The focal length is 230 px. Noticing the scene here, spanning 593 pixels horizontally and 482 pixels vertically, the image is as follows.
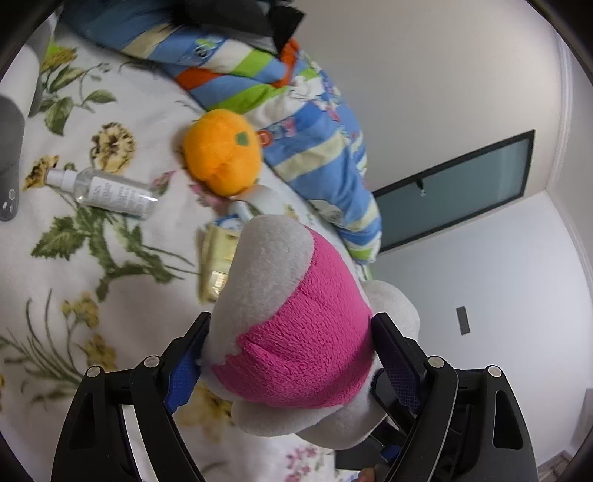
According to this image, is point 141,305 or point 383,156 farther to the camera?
point 383,156

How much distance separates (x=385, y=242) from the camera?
2.107 metres

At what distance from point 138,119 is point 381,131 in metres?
1.201

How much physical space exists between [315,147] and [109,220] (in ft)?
1.422

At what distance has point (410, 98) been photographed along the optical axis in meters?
0.871

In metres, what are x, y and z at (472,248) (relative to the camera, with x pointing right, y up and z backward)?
(1.719, 0.044, -1.713)

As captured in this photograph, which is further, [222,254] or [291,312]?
[222,254]

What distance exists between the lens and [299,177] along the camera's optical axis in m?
0.518

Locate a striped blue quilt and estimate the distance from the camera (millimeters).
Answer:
(318, 148), 481 millimeters

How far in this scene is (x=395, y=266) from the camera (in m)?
2.174

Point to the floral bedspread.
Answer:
(92, 259)

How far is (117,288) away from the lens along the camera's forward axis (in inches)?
6.79

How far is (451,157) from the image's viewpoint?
118.5cm

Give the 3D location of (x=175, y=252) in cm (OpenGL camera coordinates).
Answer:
(-14.3, 0.0, -24.7)

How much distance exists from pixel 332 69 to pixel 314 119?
64.6cm

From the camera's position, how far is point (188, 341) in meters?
0.084

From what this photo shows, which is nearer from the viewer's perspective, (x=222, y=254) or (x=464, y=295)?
(x=222, y=254)

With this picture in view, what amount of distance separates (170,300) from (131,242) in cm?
7.8

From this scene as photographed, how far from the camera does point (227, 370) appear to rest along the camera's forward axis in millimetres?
79
